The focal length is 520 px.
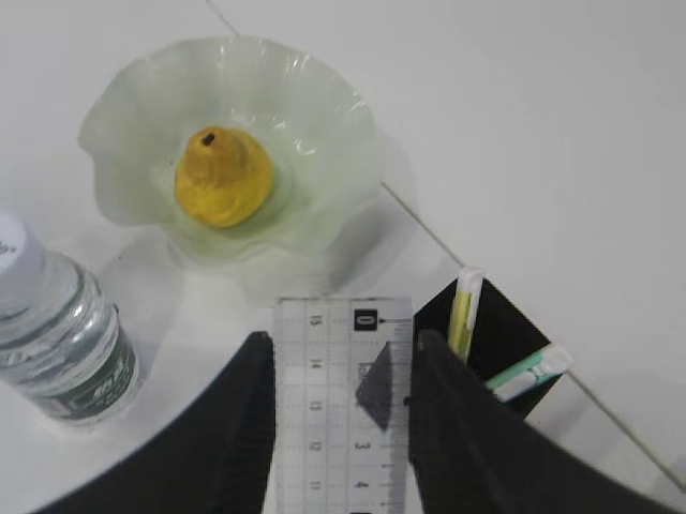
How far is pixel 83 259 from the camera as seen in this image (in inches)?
15.29

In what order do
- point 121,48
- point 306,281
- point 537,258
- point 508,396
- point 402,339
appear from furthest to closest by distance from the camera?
1. point 121,48
2. point 537,258
3. point 306,281
4. point 508,396
5. point 402,339

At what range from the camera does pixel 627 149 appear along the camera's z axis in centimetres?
53.3

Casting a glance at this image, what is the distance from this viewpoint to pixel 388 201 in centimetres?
45.7

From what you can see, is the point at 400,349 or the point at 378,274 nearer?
the point at 400,349

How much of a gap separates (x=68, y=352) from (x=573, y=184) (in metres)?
0.439

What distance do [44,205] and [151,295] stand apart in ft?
0.382

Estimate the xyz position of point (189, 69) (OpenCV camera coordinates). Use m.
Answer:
(-0.130, -0.140, 0.443)

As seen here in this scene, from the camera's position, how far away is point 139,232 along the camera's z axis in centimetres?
40.6

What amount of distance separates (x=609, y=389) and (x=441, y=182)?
213 millimetres

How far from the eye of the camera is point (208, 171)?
0.358 m

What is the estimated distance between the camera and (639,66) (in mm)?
605

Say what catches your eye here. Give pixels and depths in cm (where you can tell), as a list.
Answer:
- holder (498, 343): 31.9 cm
- clear ruler (343, 407)

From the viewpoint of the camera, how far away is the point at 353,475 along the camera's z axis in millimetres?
123

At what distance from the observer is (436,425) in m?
0.091

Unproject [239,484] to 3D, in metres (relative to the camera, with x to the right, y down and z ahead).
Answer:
(-0.015, 0.036, 0.078)

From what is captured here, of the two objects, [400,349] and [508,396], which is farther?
[508,396]

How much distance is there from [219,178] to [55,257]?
0.470 ft
